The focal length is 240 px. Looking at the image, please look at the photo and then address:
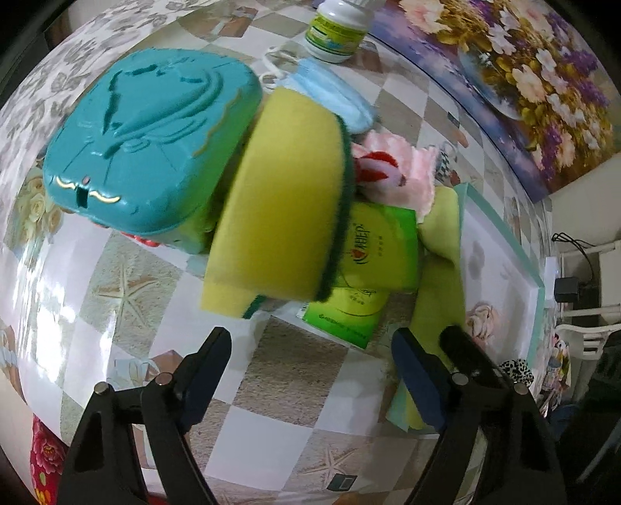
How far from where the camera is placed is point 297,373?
14.9 cm

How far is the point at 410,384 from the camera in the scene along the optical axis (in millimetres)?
85

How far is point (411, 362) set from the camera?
89 millimetres

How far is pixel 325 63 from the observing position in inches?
7.50

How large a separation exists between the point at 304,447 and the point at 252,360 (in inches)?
3.21

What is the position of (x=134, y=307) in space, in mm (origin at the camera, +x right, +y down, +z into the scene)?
(-110, 26, 119)

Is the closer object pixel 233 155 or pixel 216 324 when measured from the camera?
pixel 233 155

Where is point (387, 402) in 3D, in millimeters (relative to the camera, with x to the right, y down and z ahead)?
(66, 113, 169)

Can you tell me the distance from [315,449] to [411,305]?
0.459 ft

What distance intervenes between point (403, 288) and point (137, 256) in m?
0.16

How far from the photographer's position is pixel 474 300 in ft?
0.69

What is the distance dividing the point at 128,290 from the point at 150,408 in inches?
3.81

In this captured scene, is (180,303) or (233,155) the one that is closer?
(233,155)

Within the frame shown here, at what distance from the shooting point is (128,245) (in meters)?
0.12

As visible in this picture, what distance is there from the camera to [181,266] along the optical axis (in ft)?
0.43

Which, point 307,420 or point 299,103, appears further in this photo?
point 307,420

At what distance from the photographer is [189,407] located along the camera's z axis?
2.47 inches

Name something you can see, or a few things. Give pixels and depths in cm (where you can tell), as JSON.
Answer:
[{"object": "checkered tablecloth", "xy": [271, 381], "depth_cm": 14.2}, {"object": "green label", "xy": [335, 30]}, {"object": "raised relief lid", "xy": [147, 140], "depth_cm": 5.3}]
